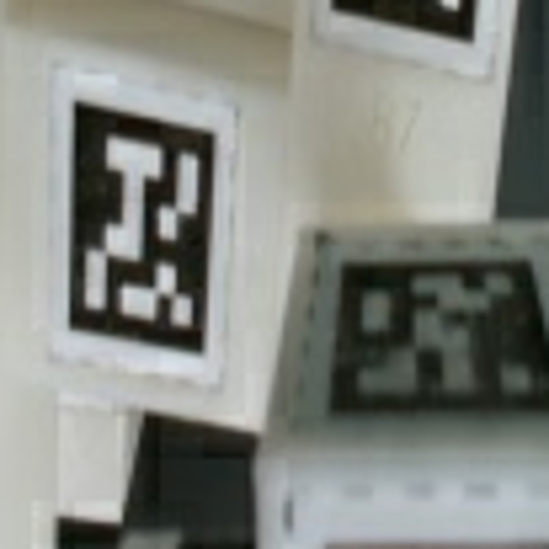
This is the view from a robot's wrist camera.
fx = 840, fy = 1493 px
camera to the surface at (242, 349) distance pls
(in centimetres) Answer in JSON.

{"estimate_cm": 12.6}

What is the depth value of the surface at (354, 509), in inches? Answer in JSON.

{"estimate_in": 2.7}

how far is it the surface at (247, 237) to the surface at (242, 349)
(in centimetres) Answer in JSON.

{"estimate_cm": 1.0}

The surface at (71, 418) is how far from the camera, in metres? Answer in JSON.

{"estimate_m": 0.202}

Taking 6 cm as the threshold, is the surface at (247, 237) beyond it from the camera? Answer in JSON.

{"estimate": true}

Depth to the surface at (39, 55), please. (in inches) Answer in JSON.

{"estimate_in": 4.7}

